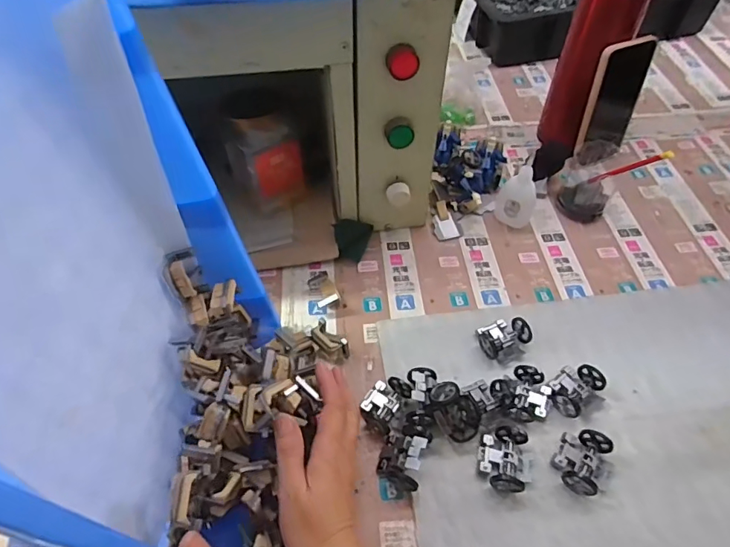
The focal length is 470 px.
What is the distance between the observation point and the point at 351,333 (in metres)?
0.49

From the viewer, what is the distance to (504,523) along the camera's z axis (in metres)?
0.38

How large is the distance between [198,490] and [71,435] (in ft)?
0.33

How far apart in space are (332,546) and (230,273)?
0.743 feet

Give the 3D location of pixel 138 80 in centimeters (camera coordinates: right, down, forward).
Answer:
(-13.5, -11.5, 28.3)

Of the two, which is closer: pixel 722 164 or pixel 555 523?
pixel 555 523

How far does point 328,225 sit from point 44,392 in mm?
354

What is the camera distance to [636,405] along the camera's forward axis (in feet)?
1.46

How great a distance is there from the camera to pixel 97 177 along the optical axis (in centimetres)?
30.6

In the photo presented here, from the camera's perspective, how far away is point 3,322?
236mm

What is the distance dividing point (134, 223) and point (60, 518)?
0.690ft

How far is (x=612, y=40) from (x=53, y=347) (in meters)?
0.64

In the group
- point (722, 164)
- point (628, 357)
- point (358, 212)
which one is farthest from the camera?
point (722, 164)

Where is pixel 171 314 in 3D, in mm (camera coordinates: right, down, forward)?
(-155, 33, 381)

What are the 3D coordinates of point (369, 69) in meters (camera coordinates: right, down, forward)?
(0.004, -0.186, 0.433)

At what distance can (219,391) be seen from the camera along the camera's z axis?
14.14 inches

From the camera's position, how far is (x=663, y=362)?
1.563 ft

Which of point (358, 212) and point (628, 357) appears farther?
point (358, 212)

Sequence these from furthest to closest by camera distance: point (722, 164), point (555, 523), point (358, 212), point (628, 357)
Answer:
point (722, 164)
point (358, 212)
point (628, 357)
point (555, 523)

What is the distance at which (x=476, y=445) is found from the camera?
418 millimetres

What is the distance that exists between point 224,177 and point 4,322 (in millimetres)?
355

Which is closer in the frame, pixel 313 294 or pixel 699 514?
pixel 699 514

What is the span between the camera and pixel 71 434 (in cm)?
27.1
